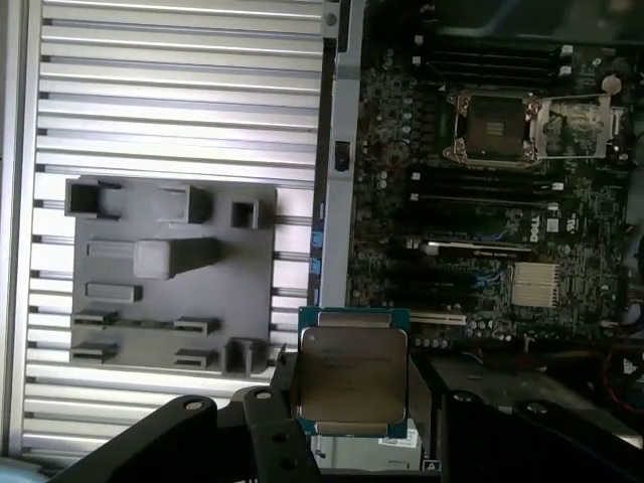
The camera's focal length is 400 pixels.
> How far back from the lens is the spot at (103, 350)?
0.415 meters
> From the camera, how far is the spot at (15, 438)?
0.449 meters
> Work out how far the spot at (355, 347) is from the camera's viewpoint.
0.159 meters
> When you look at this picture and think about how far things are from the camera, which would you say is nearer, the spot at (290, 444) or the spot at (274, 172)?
The spot at (290, 444)
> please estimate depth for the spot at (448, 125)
0.405 meters
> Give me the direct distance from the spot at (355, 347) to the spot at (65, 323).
0.419 meters
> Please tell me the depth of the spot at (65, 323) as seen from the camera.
0.444 meters
